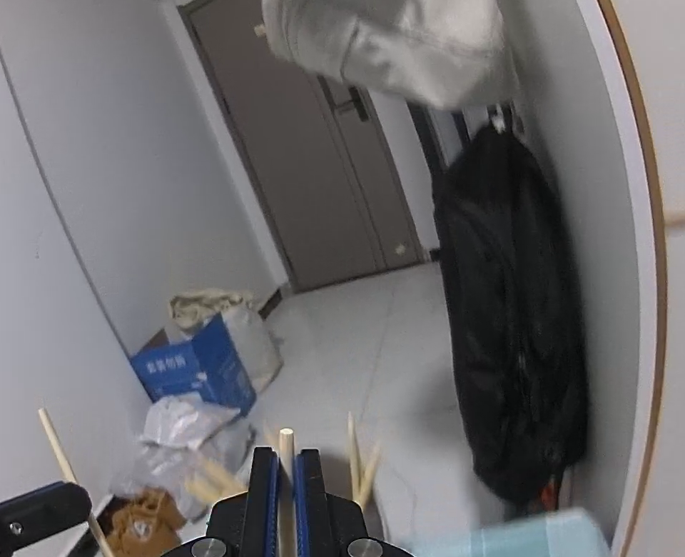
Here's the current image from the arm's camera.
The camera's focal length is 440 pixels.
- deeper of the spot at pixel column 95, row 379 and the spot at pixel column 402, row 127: spot at pixel column 402, row 127
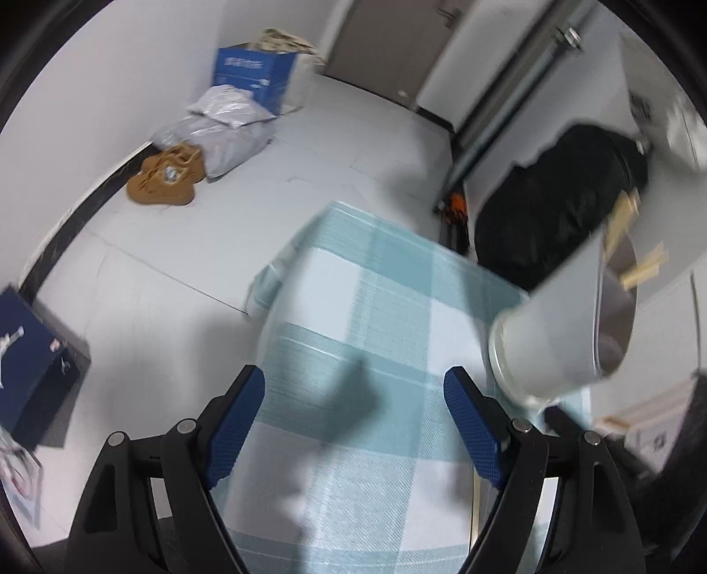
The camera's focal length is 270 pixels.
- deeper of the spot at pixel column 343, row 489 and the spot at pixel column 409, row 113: spot at pixel column 409, row 113
